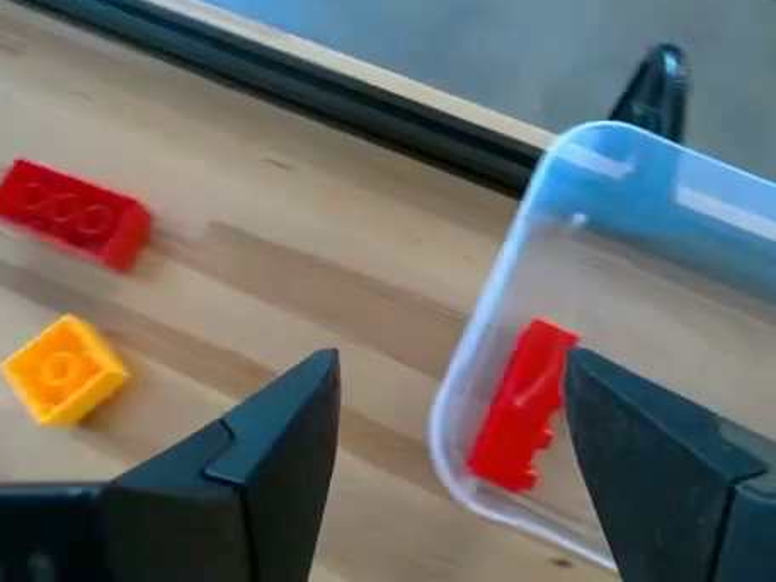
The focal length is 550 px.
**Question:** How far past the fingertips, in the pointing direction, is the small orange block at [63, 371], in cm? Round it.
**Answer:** 10 cm

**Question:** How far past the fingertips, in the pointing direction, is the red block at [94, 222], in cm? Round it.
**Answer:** 14 cm

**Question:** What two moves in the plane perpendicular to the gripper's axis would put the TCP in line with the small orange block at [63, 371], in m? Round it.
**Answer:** left by 0.15 m, down by 0.06 m

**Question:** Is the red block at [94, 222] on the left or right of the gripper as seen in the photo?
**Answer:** left

